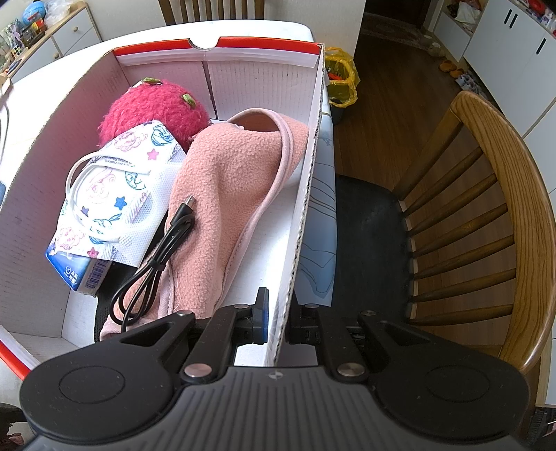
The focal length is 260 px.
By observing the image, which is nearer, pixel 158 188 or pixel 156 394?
pixel 156 394

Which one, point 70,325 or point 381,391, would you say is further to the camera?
point 70,325

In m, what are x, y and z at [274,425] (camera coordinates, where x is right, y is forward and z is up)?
(-0.001, 0.036, -0.036)

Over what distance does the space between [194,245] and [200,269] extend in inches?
0.63

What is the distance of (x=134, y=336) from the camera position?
0.06m

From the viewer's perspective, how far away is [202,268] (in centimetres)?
15.8

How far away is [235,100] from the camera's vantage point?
0.829ft

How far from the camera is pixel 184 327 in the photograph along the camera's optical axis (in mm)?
72

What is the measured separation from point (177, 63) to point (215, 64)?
0.04 m

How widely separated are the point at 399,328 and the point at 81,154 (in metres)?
0.29

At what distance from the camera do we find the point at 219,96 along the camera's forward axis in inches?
9.76

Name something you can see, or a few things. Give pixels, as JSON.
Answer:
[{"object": "curved wooden chair", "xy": [504, 208]}, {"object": "blue tissue pack", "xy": [77, 271]}, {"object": "printed face mask", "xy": [117, 194]}, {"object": "coiled black cable", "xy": [156, 260]}, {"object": "fuzzy pink fleece slipper", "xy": [229, 194]}, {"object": "shaggy magenta plush ball", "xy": [156, 111]}]

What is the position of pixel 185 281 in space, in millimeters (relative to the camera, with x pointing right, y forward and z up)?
(-61, 156, -36)

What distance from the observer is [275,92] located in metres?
0.24

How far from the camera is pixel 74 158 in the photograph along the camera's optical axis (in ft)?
0.61

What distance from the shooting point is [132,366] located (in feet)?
0.15

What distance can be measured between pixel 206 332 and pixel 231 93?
249 mm

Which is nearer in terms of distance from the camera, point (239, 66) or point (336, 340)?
point (336, 340)
